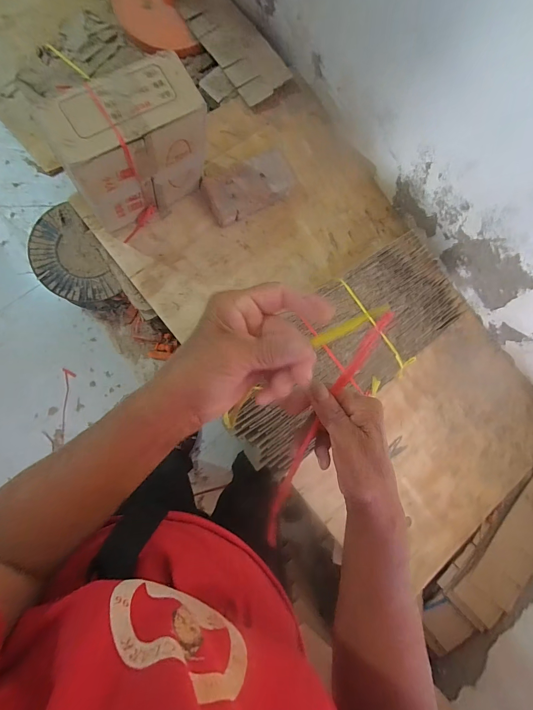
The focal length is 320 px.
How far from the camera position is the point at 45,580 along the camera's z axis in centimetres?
26.0

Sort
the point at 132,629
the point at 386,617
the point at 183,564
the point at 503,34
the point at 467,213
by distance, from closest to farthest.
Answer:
the point at 132,629 < the point at 386,617 < the point at 183,564 < the point at 503,34 < the point at 467,213

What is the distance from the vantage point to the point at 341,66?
80.6cm

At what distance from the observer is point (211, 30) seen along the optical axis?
92.1 cm

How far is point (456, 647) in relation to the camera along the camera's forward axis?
895 millimetres

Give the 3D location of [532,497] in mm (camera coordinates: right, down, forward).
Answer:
(775, 414, 944)

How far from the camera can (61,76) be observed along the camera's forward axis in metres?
0.781

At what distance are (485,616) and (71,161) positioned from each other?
1428 mm

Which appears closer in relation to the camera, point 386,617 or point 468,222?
point 386,617

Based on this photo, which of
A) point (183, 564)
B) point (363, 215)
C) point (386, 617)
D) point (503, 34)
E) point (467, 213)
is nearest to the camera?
point (386, 617)

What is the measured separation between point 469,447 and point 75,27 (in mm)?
1518

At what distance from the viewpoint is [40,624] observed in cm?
21.1

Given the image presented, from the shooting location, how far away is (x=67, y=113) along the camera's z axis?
0.543 metres

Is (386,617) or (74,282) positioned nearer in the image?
(386,617)

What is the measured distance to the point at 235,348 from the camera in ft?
0.707

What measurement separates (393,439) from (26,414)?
1.203 m

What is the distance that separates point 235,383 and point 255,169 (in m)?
0.791

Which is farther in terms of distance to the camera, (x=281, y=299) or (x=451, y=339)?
(x=451, y=339)

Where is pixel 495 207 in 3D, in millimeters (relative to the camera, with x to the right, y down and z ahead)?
(522, -336, 739)

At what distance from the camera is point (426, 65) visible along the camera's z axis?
68.0 centimetres

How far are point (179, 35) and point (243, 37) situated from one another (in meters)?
0.186

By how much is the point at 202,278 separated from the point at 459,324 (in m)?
0.769

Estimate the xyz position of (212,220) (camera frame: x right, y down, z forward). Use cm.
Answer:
(-14.4, -36.2, 86.9)
